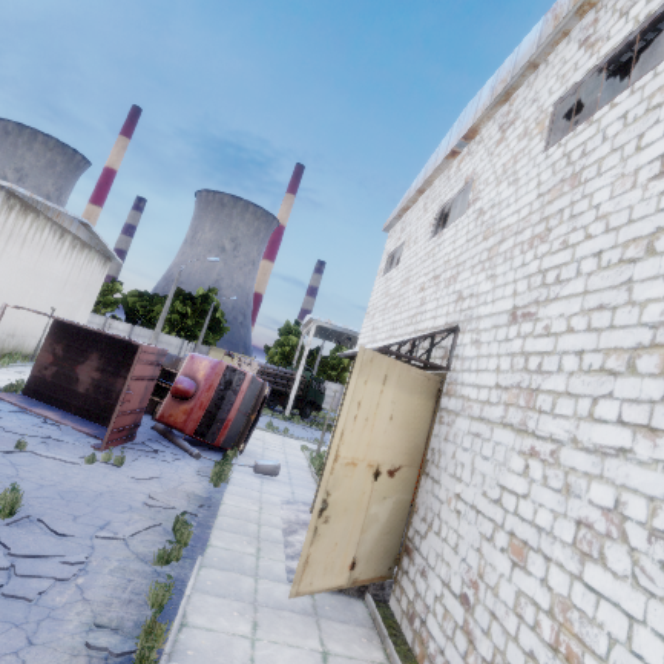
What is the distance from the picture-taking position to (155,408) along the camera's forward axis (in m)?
23.0

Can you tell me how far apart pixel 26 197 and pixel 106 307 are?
1287 inches

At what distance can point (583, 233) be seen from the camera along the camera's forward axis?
6.23 metres

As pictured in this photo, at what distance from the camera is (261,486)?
52.1ft

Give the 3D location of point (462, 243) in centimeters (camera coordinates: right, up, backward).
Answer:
(312, 214, -1126)

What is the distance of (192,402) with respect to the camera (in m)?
18.6

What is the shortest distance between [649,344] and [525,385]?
89.2 inches

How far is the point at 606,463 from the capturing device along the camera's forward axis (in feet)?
15.8

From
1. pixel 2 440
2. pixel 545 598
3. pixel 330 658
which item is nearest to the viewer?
pixel 545 598

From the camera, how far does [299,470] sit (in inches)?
800

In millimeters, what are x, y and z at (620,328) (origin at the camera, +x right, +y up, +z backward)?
(3123, 43, -5064)

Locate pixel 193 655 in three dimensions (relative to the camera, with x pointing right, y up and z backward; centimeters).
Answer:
(-163, -388, -657)

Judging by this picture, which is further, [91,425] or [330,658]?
[91,425]

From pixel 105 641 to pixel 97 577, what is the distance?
171 cm

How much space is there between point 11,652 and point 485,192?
10.6 metres

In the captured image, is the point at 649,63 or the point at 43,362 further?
the point at 43,362

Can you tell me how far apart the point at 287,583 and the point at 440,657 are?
3.18 m

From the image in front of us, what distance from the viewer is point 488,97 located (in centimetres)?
1148

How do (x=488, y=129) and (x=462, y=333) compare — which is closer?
(x=462, y=333)

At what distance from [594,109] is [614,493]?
32.4ft

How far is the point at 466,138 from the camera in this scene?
13.0 m

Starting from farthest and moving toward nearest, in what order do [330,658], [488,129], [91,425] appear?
[91,425] > [488,129] > [330,658]

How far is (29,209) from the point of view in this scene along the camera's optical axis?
85.4ft
